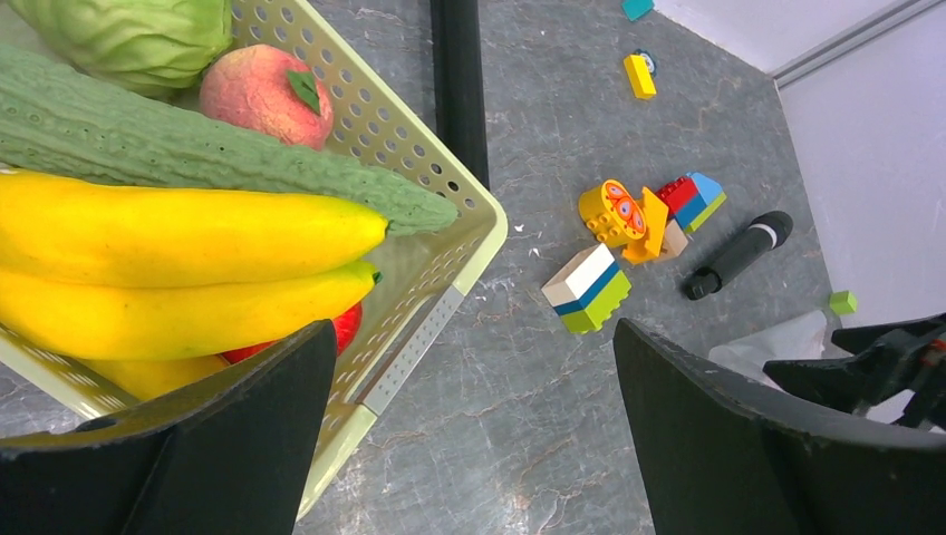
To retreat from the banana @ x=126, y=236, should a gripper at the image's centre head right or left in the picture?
Right.
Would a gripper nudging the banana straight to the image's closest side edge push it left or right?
Left.
